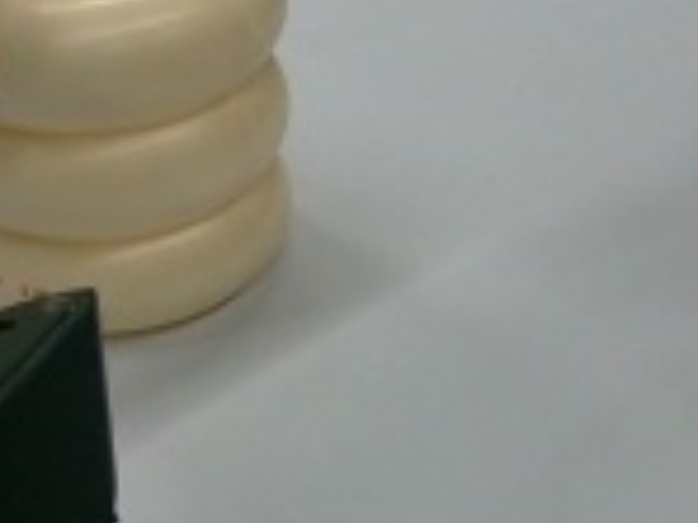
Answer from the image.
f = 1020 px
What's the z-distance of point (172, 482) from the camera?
Approx. 24.7 centimetres
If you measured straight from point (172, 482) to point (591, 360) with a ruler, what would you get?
Approx. 11.9 centimetres
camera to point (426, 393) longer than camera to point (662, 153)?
No
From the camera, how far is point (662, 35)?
Approx. 45.4 centimetres
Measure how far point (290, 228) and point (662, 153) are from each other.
Approx. 14.4 centimetres
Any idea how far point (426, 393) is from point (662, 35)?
Approx. 25.8 centimetres
